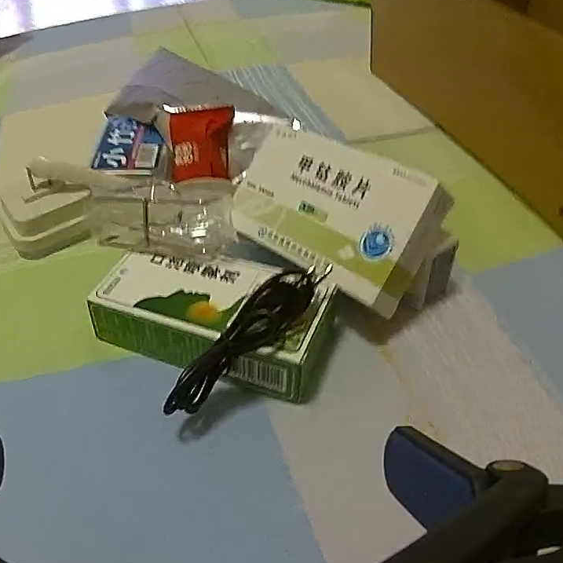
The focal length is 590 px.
The image puts the checked tablecloth @ (67, 495) at a depth of 24.5 centimeters.
The real width of the red packet @ (201, 145) is roughly 4.2 centimeters.
Seen from the camera, of the white medicine box @ (342, 216) and the red packet @ (201, 145) the further one is the red packet.
Relative to the camera, the green box @ (209, 330) sits at a depth of 26.9 centimeters.
